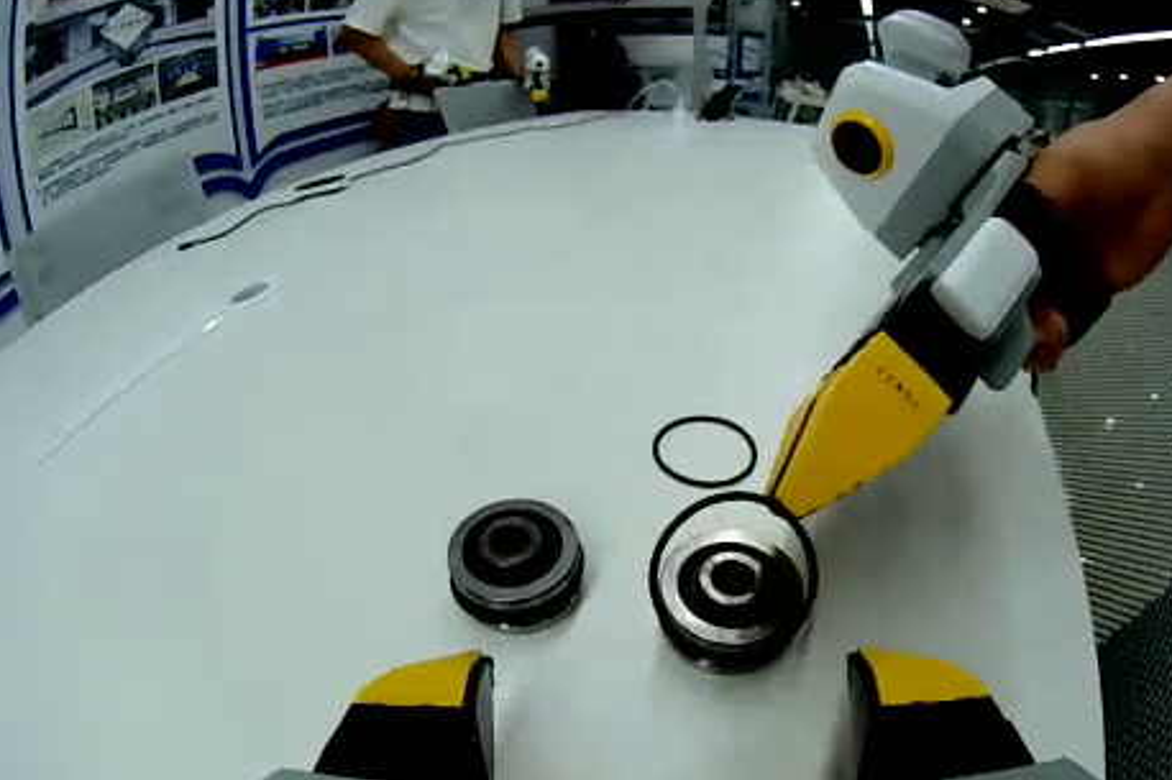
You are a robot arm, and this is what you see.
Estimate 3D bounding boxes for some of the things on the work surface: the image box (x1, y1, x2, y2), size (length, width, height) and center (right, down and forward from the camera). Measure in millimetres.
- round metal bearing: [448, 499, 583, 629]; [40, 37, 22]; [-22, 57, 162] mm

